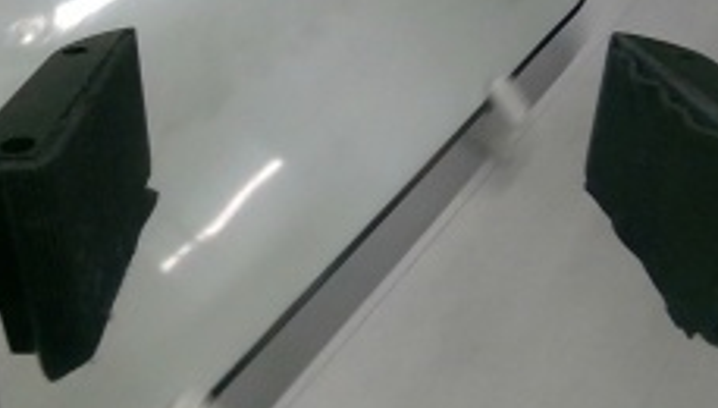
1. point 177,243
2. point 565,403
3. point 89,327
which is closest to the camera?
point 89,327

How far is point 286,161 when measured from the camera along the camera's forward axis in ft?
0.712

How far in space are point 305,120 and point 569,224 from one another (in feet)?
0.413

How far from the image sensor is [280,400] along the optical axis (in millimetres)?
230

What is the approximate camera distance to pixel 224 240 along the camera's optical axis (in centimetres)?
20.3

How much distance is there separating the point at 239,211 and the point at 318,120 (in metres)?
0.042

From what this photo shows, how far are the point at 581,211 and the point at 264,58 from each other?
15.2cm

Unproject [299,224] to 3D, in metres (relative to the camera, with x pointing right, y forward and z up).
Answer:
(-0.019, 0.218, -0.006)

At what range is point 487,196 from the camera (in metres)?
0.288

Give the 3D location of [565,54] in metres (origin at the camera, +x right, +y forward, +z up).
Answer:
(0.105, 0.344, 0.076)

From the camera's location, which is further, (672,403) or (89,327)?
(672,403)

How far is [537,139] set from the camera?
0.310 m

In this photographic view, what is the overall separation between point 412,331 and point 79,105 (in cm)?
18.4

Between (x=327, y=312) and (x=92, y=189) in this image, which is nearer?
(x=92, y=189)

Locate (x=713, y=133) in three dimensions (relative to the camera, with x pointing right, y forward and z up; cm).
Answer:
(4.3, 8.3, 0.9)

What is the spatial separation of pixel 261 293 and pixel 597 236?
14.7 cm

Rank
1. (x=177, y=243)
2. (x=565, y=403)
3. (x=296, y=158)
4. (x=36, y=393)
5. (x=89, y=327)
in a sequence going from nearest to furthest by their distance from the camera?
(x=89, y=327) → (x=36, y=393) → (x=177, y=243) → (x=296, y=158) → (x=565, y=403)

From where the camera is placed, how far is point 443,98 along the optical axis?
261 millimetres

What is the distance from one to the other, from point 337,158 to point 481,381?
0.092 m

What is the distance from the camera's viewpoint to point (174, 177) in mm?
194

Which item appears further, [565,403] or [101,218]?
[565,403]

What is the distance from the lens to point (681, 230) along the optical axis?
0.090 m

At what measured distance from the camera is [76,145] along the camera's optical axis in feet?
0.263
